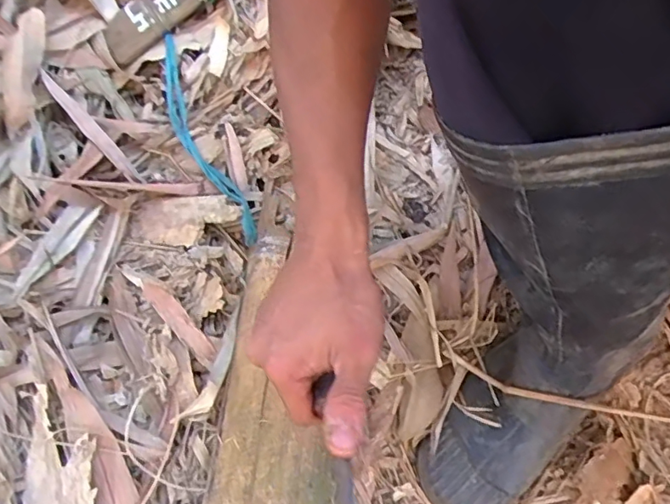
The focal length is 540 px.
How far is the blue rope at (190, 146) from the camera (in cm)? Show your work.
Edges: (165, 41), (255, 242)
Actual size ~ 25.5 cm
Size in pixels = sqrt((255 - 165)**2 + (242 - 41)**2) = 220 px
Distance from the camera = focal length * actual size / size in pixels = 540 * 25.5 / 220 = 62.6 cm
